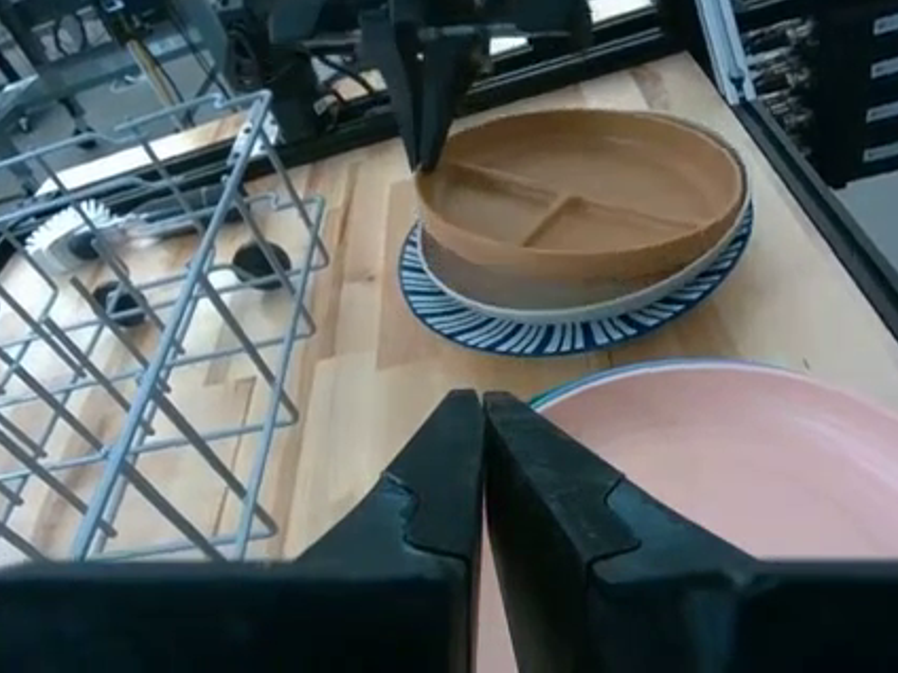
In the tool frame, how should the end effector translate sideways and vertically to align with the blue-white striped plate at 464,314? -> It's 1.5 cm right and 8.6 cm down in the gripper's frame.
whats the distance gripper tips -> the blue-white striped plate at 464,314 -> 28.1 cm, roughly.
